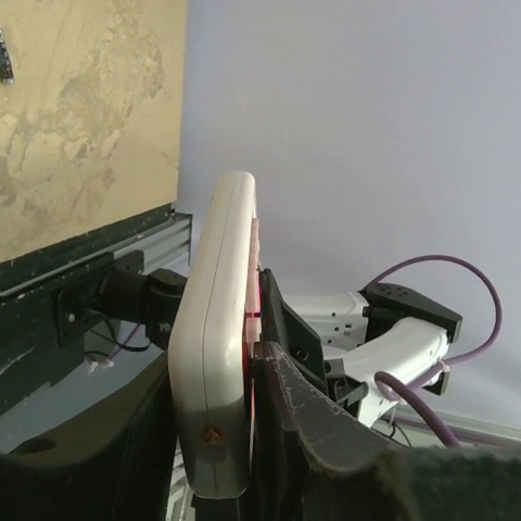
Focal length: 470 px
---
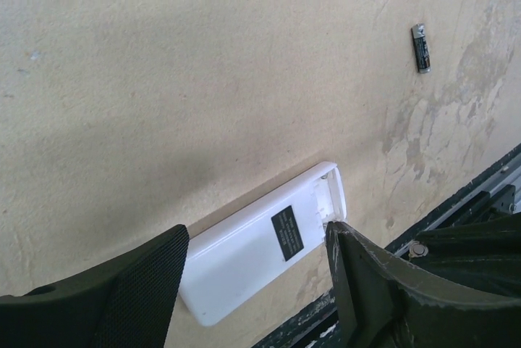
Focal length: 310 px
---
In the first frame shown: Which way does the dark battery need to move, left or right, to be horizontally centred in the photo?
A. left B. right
B. right
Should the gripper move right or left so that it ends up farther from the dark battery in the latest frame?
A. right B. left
B. left
